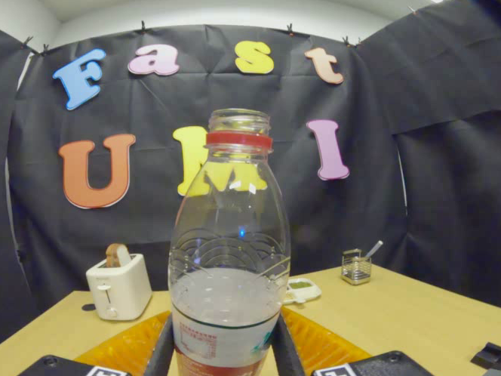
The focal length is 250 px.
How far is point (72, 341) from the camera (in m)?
0.440
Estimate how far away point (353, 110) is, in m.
0.984
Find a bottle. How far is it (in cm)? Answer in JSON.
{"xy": [228, 269], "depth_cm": 9.9}
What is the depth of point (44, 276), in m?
0.782
